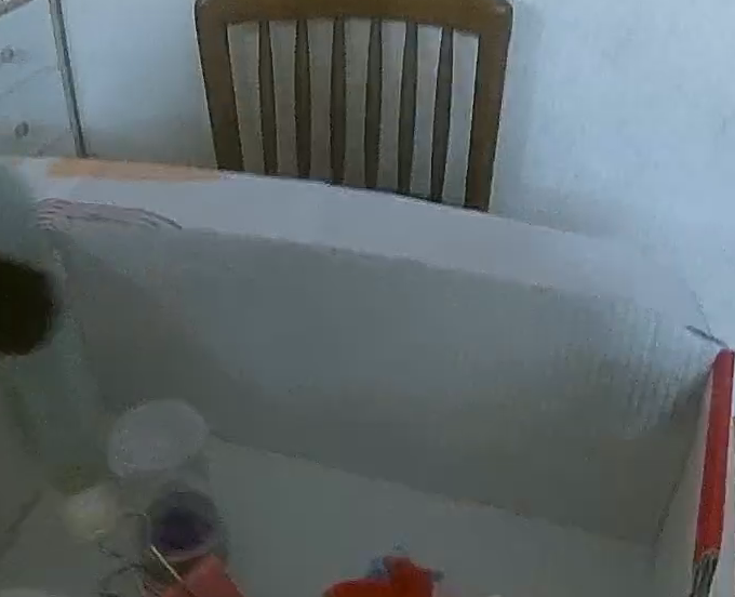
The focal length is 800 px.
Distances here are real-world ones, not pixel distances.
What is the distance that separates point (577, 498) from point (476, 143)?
928mm

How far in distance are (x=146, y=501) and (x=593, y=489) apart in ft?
0.57

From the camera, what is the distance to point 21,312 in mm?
138

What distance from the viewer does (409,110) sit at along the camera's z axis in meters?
1.22

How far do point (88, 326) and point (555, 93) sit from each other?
37.12 inches

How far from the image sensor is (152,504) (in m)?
0.28

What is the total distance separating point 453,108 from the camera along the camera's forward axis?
3.913 feet

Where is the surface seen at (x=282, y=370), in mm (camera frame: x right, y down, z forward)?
(-36, 30, 337)

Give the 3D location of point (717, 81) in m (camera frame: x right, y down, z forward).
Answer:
(0.487, -0.332, 1.056)

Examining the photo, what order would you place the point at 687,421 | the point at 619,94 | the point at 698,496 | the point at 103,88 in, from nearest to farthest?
the point at 698,496 < the point at 687,421 < the point at 619,94 < the point at 103,88

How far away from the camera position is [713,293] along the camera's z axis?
1241 millimetres

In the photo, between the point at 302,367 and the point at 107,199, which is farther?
the point at 107,199

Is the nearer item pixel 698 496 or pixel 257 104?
pixel 698 496

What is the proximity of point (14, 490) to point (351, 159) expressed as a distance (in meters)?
1.02

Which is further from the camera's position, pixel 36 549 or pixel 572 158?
pixel 572 158

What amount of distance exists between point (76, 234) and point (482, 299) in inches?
6.88

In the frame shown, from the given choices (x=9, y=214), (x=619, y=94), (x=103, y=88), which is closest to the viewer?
(x=9, y=214)

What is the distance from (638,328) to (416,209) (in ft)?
0.98

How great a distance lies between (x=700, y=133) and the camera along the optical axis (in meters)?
1.11

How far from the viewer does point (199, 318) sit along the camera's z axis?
337 millimetres

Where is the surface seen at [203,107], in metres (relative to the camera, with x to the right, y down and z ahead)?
(-0.276, -0.332, 1.333)

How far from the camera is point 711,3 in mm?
997

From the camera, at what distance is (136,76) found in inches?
52.58
